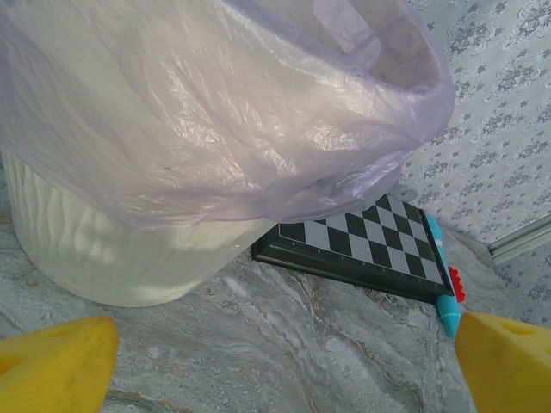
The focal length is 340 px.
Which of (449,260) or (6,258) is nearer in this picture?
(6,258)

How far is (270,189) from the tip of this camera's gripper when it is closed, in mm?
74

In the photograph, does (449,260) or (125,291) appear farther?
(449,260)

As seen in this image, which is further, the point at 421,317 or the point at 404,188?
the point at 404,188

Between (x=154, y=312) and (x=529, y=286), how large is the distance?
34.16 inches

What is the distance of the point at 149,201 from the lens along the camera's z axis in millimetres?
150

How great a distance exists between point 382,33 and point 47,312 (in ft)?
1.182

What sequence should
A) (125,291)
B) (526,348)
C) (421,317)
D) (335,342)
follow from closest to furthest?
(526,348) → (125,291) → (335,342) → (421,317)

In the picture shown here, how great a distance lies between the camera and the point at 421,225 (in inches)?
24.61

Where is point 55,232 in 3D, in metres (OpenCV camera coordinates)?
(-0.151, 0.017, 0.225)

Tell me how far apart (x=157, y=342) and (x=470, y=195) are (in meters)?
0.687

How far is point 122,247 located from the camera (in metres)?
0.216

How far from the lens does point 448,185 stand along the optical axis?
2.298 ft

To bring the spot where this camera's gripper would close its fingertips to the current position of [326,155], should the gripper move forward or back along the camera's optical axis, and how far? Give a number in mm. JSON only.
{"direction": "forward", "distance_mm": 41}

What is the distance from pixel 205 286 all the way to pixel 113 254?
0.532 feet

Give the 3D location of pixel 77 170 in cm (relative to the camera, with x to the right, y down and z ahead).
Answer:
(-8.6, -1.5, 14.3)

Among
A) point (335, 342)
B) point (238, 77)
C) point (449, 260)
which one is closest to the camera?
point (238, 77)

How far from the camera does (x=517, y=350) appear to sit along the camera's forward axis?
0.069 m

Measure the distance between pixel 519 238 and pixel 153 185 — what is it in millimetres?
953

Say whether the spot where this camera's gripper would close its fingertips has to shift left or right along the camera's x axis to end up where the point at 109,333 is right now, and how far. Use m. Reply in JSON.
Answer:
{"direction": "left", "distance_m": 0.047}

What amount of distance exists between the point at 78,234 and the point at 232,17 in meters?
0.181

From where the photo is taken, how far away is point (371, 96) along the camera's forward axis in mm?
116

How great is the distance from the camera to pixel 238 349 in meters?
0.356

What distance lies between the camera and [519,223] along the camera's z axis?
2.663 feet

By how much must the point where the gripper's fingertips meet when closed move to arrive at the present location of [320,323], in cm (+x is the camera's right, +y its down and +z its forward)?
(5.1, 11.4, 33.7)

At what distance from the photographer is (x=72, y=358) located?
7.5 cm

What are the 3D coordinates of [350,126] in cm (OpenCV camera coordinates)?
(2.6, -2.9, 12.2)
